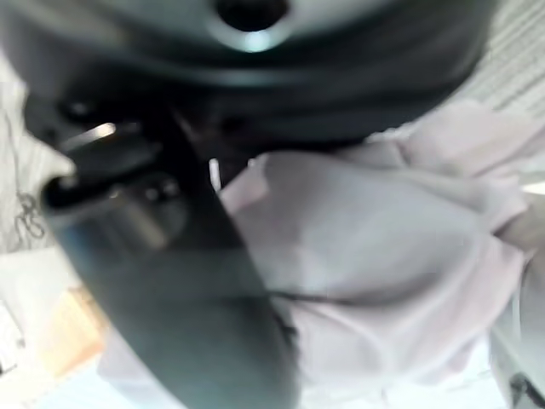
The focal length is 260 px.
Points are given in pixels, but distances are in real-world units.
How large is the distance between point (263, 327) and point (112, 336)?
0.064 metres

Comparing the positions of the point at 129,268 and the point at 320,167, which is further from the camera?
the point at 320,167

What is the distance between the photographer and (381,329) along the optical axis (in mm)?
86

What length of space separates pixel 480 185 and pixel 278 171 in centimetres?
8.2

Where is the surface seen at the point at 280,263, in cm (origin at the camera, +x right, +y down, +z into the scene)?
(0.3, 1.7, 8.7)

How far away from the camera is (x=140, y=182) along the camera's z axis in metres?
0.060

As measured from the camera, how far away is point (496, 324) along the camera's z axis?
151 millimetres

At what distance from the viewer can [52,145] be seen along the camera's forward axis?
61mm

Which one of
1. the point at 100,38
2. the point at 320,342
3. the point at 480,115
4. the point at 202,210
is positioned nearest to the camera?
the point at 100,38

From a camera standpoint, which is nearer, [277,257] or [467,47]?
[467,47]

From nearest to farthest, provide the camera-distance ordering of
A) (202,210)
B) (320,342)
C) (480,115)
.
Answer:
(202,210)
(320,342)
(480,115)

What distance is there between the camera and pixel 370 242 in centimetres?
8.9

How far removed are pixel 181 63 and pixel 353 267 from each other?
0.252 ft

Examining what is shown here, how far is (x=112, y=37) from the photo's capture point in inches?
1.82

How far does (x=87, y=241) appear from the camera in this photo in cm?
6.0

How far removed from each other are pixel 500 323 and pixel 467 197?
0.355 feet

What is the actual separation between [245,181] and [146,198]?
0.119 feet

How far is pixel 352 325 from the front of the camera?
0.086 metres

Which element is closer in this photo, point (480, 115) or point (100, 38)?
point (100, 38)

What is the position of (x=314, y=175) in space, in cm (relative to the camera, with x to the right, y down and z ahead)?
(1.5, -1.3, 8.9)

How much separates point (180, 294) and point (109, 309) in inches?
0.78

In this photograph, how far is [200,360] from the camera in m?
0.078

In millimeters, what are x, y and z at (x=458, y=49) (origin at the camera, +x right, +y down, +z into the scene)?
(44, -38, 60)
